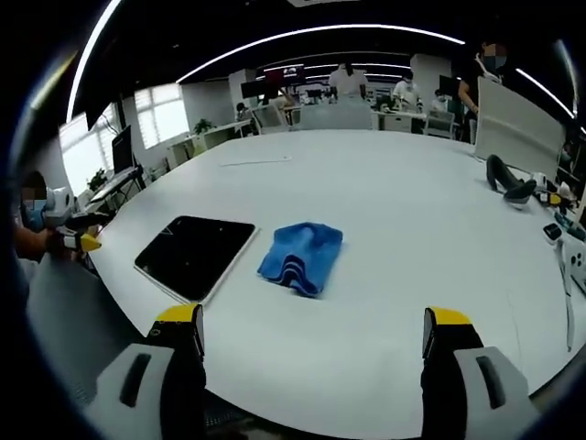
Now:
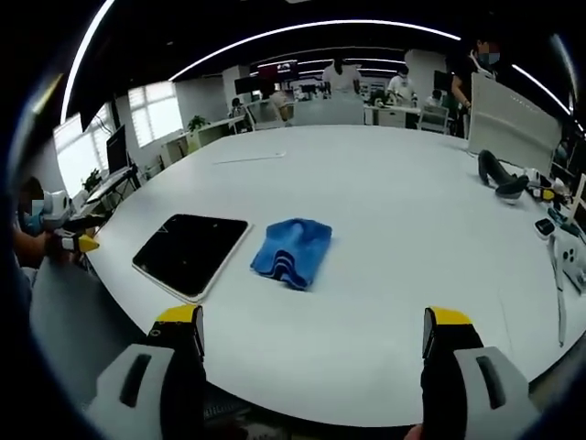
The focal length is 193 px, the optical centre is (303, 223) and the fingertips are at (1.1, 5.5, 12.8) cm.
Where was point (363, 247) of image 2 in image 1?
[373, 252]
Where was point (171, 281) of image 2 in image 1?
[174, 285]
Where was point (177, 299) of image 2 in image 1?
[179, 303]
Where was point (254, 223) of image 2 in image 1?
[260, 226]
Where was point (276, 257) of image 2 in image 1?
[286, 262]
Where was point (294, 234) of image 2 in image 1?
[304, 238]
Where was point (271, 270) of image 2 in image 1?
[279, 276]
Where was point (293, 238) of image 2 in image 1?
[303, 243]
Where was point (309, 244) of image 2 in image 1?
[319, 248]
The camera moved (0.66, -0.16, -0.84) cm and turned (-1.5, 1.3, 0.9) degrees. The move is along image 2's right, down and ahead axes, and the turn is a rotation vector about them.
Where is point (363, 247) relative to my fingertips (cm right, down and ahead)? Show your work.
In image 1: (373, 252)
Lens distortion: small
Corrected for the turn = (373, 252) rotated by (1.5, -1.3, -0.9) degrees = (368, 246)
Disparity in x = 368 - 363 = 5 px, too small to triangulate
Depth ≈ 24.9 cm
Right of the camera ≈ 8.0 cm
Down from the camera ≈ 3.3 cm
From the fingertips = (right, down, depth) - fingertips = (8.0, 3.3, 24.9) - (1.1, 5.5, 12.8) = (6.9, -2.2, 12.1) cm
If I closed now, would that point be between the fingertips? no
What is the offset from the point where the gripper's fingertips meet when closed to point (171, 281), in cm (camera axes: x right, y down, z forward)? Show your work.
In image 1: (174, 285)
Lens distortion: too large to triangulate
Depth ≈ 22.1 cm
Right of the camera ≈ -19.0 cm
Down from the camera ≈ 8.5 cm
From the fingertips = (right, down, depth) - fingertips = (-19.0, 8.5, 22.1) - (1.1, 5.5, 12.8) = (-20.1, 3.0, 9.3) cm
If I closed now, would that point be between the fingertips? no
